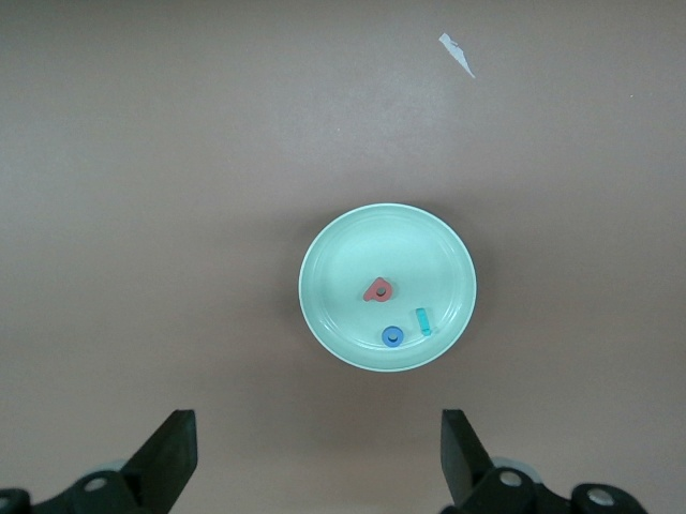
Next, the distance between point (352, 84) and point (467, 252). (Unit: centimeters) The 3D distance between point (352, 84) and point (467, 252) comes to 21.9 cm.
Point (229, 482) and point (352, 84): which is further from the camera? In terms of distance to the camera, between point (229, 482) and point (352, 84) the larger belongs to point (229, 482).
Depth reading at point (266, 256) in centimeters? Point (266, 256) lies at roughly 49.4 cm from the camera.
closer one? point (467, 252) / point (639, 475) When point (467, 252) and point (639, 475) are compared by distance to the camera, the closer is point (467, 252).
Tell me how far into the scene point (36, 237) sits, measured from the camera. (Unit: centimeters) The estimated depth of point (36, 237) from the camera is 51.0 cm.
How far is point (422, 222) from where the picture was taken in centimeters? Seen from the camera, point (422, 222) lies at a depth of 46.0 cm.
